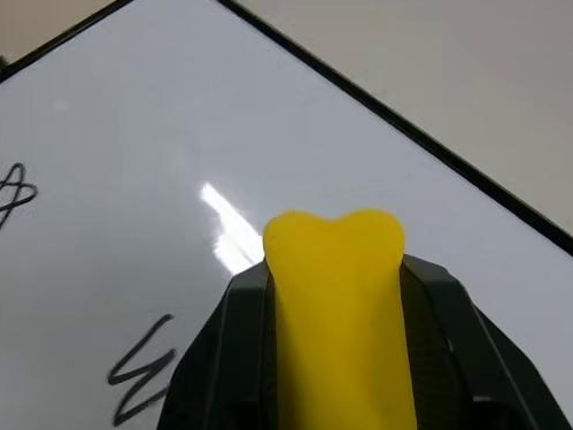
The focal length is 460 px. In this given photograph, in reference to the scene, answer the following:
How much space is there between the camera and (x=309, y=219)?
0.321 ft

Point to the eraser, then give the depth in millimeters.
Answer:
(335,340), 88 millimeters

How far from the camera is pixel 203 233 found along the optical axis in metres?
0.13

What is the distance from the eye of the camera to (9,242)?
0.13 meters

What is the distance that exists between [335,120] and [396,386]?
0.08 metres

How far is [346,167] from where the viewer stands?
131mm

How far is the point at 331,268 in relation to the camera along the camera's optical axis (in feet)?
0.31

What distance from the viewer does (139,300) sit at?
0.390ft

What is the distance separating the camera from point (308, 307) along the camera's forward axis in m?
0.09

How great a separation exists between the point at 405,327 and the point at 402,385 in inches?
0.44

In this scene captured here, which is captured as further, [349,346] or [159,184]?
[159,184]

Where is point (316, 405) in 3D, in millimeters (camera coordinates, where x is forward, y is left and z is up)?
(84, -6, -36)

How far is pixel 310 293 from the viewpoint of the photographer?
0.09 m

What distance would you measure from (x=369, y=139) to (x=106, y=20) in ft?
0.37

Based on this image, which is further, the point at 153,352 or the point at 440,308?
the point at 153,352

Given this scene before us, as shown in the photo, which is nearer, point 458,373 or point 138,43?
point 458,373

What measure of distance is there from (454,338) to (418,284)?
17 millimetres

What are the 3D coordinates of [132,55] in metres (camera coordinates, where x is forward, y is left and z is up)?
(0.162, 0.054, 0.056)
